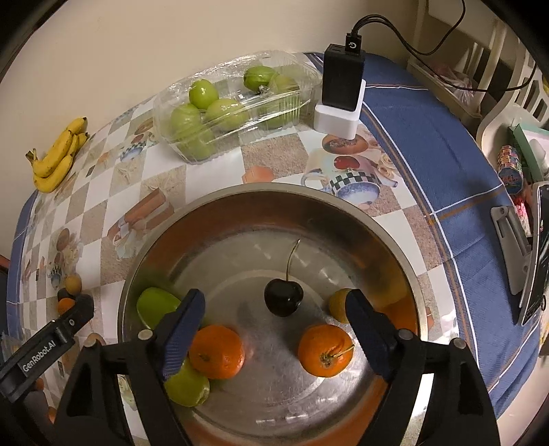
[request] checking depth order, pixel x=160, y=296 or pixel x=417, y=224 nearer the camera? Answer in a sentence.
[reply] Of pixel x=160, y=296 and pixel x=417, y=224, nearest the camera position is pixel x=160, y=296.
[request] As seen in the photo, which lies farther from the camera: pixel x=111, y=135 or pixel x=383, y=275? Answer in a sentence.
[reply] Measured from the camera, the farther of pixel x=111, y=135 and pixel x=383, y=275 is pixel x=111, y=135.
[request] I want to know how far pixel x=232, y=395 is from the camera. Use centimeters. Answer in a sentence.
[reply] Pixel x=232, y=395 lies at roughly 13.0cm from the camera.
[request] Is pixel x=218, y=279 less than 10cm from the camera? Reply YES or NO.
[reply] NO
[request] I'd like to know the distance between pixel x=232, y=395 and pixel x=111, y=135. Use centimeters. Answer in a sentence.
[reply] A string stretched from pixel x=232, y=395 to pixel x=111, y=135 would measure 46.1cm.
